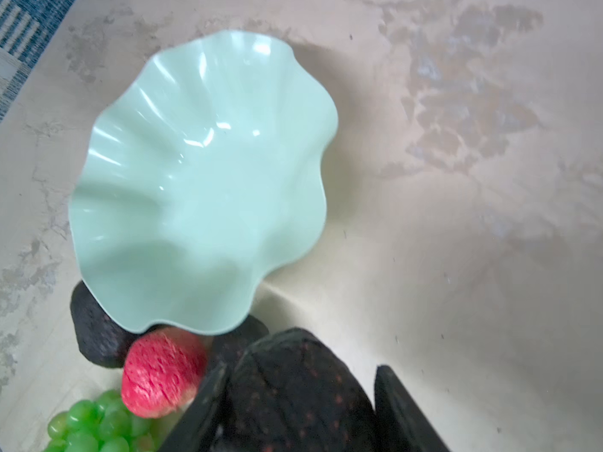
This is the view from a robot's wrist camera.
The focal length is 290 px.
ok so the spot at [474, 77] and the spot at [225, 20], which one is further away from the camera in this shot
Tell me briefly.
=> It's the spot at [225, 20].
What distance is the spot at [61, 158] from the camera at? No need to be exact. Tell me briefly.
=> 370 millimeters from the camera.
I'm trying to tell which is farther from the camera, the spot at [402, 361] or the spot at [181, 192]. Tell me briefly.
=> I'd go with the spot at [181, 192].
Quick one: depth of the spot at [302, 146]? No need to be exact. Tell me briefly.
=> The depth is 223 millimeters.
